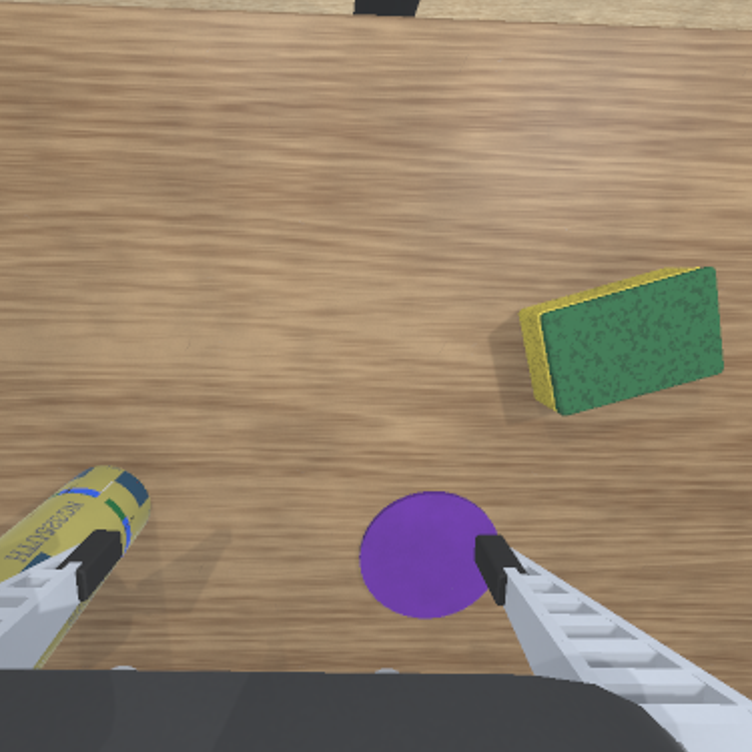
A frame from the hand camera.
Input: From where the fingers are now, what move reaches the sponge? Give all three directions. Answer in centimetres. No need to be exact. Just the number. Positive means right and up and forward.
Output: (16, 4, 12)
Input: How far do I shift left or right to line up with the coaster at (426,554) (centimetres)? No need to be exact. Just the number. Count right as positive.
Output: 7
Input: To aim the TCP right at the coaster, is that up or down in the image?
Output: down
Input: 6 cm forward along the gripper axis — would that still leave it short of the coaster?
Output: Yes.
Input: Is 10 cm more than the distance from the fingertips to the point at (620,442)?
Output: No.
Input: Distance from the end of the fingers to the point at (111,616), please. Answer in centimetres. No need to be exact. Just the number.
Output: 26
